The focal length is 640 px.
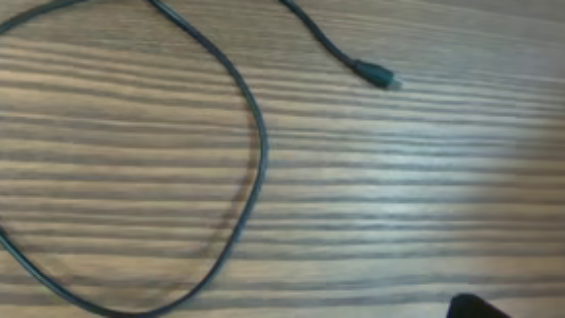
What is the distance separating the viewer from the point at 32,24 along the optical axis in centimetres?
27.7

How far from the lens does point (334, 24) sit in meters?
0.344

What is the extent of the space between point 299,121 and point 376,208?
0.062 m

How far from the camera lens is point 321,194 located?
0.335 meters

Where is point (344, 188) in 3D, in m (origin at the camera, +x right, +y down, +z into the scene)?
(0.031, 0.015, 0.341)

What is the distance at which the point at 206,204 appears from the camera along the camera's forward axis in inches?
12.14

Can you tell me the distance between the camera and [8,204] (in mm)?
270

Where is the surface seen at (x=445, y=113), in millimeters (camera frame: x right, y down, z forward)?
(89, -26, 371)

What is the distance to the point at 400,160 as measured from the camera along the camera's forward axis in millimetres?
356

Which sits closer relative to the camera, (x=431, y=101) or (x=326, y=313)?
(x=326, y=313)

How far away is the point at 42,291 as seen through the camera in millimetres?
275

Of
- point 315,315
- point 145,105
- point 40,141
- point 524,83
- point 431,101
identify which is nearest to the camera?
point 40,141

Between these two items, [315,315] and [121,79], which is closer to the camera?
[121,79]

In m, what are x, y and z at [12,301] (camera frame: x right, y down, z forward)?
(-0.116, 0.061, 0.269)

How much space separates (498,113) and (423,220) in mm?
81

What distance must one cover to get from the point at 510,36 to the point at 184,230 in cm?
22.9

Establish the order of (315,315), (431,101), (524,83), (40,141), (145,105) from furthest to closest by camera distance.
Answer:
(524,83)
(431,101)
(315,315)
(145,105)
(40,141)

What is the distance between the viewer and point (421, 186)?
1.185 ft

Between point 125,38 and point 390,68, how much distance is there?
0.481ft

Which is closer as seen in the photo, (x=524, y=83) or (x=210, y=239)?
(x=210, y=239)

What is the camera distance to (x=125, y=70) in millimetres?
294

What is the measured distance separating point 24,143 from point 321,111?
149 millimetres

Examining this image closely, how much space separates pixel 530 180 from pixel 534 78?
0.061 metres
